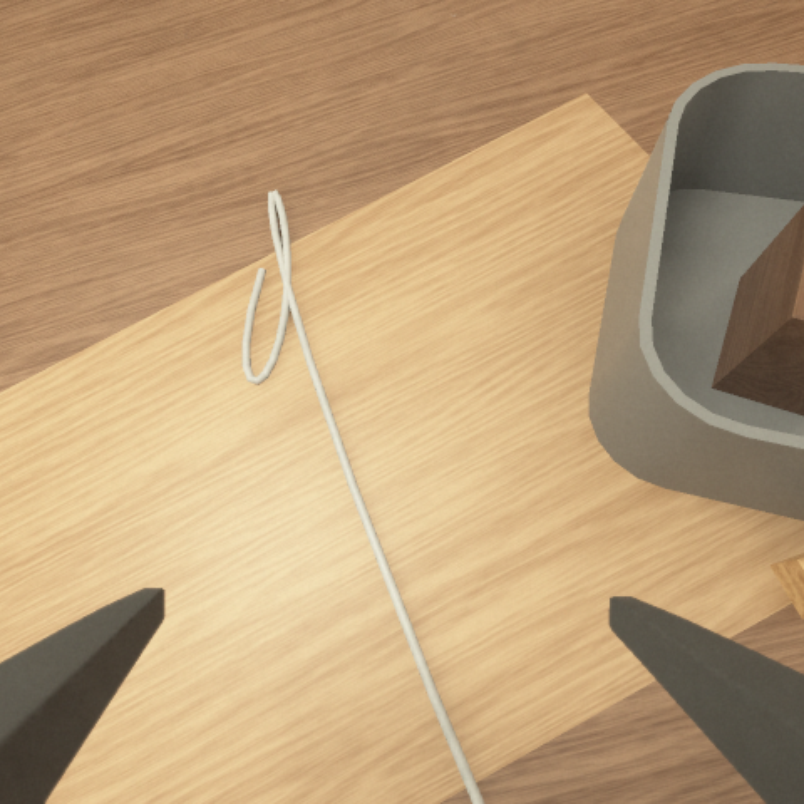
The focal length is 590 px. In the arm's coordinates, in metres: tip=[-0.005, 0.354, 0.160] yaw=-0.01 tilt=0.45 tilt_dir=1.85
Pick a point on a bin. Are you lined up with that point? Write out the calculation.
Bin: at (709, 243)
Going straight down, the gripper lands at: (404, 617)
Gap right in the image ≈ 0.147 m
Gap up in the image ≈ 0.167 m
Image right, in the arm's axes = (cos(yaw), sin(yaw)) = (cos(-0.01), sin(-0.01)) = (1.000, -0.010)
Image up, in the arm's axes = (-sin(yaw), cos(yaw)) = (0.010, 1.000)
Move = gap right × image right + gap up × image up = 0.147 × (1.000, -0.010) + 0.167 × (0.010, 1.000) = (0.149, 0.166) m
Target = tip + move = (-0.005, 0.354) + (0.149, 0.166) = (0.144, 0.520) m
Length of the move = √(0.149² + 0.166²) = 0.223 m
Lined up (within 0.02 m)? 0.223 ≥ 0.02, so no
